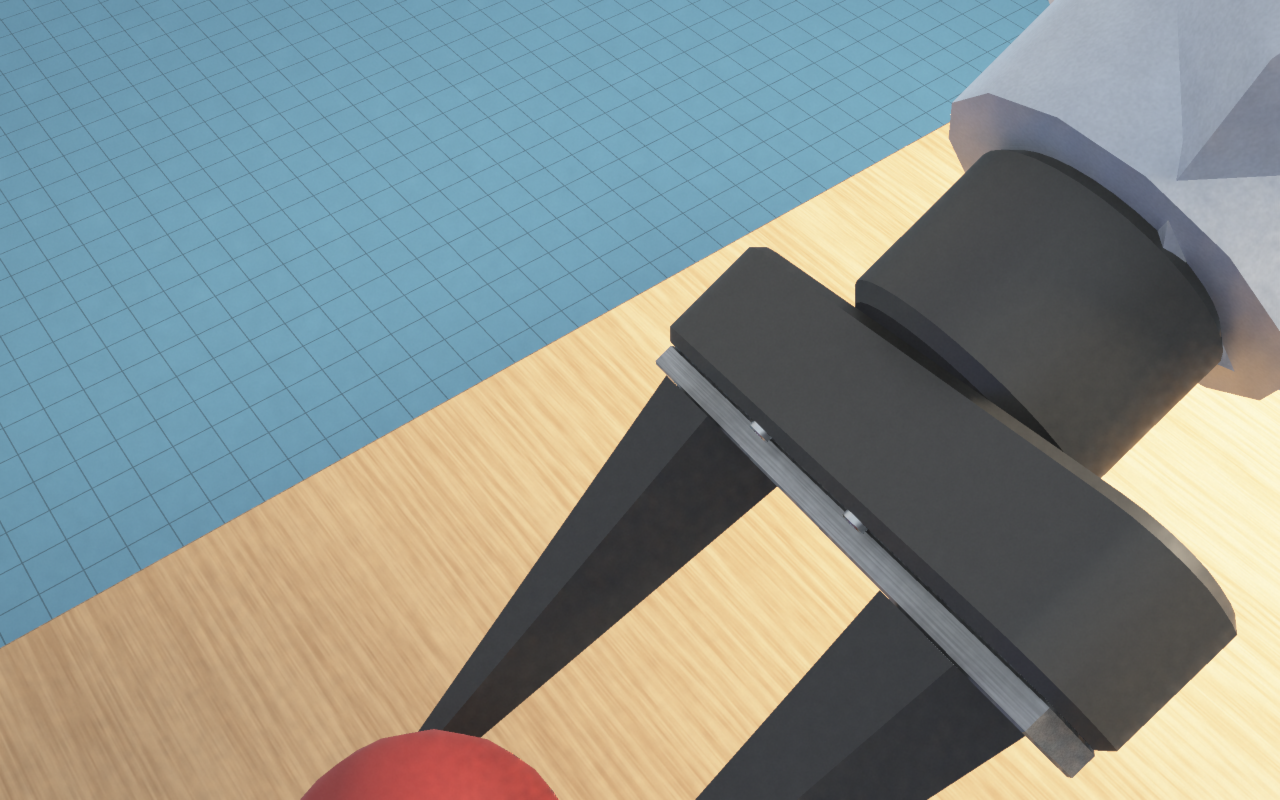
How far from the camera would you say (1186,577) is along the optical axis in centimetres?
17.2

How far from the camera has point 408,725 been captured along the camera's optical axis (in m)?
0.382

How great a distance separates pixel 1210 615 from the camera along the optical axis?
6.91 inches

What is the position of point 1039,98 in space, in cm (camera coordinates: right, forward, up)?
(6.9, 20.5, 5.2)

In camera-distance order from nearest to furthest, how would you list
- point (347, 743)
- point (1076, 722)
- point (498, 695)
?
1. point (1076, 722)
2. point (498, 695)
3. point (347, 743)

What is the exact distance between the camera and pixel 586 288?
1354 millimetres

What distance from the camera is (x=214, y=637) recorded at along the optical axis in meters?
0.400

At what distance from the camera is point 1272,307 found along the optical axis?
0.195 m

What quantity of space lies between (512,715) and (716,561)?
9.0 cm

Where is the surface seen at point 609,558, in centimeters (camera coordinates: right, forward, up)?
(-0.7, 25.5, -3.4)

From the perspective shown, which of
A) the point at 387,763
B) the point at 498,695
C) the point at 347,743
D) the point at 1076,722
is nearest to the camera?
the point at 1076,722

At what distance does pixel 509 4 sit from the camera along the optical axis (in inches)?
67.40

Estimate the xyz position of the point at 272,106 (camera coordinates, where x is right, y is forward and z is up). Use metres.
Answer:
(-0.480, 1.555, 0.383)

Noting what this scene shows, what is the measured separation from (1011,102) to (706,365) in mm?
81

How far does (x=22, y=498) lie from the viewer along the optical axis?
3.810 feet

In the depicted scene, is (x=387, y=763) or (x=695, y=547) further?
(x=695, y=547)

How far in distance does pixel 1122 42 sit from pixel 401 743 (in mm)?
182

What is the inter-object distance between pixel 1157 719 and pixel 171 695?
321 millimetres

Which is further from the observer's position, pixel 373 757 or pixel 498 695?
pixel 498 695

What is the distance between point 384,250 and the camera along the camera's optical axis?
1388 mm

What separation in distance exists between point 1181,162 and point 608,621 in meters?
0.147

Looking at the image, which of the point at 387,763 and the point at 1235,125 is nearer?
the point at 1235,125

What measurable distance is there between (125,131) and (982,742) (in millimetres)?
1552
